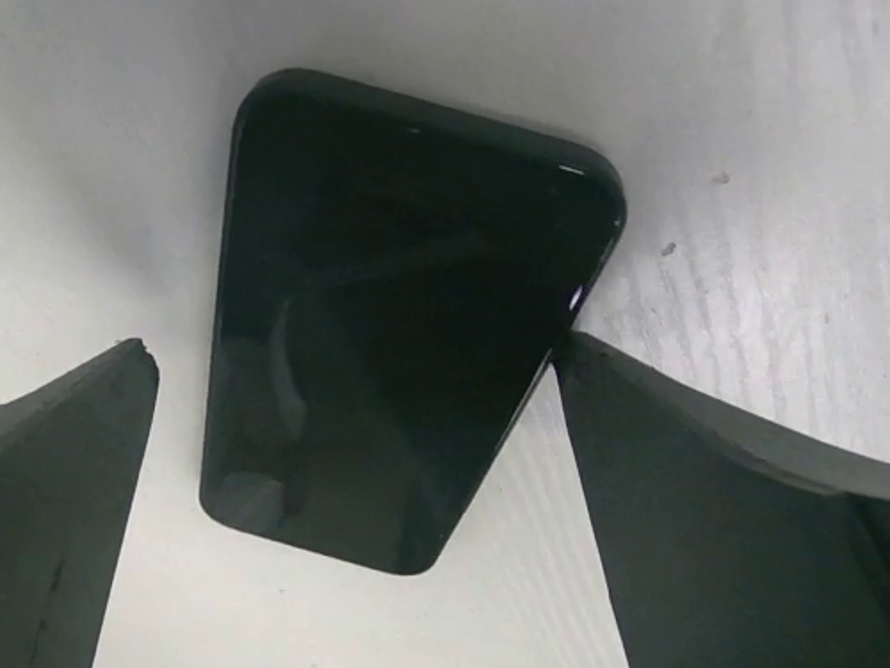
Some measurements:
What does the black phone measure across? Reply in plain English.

It measures about 2.8 inches.

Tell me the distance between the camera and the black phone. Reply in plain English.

Looks like 5.3 inches.

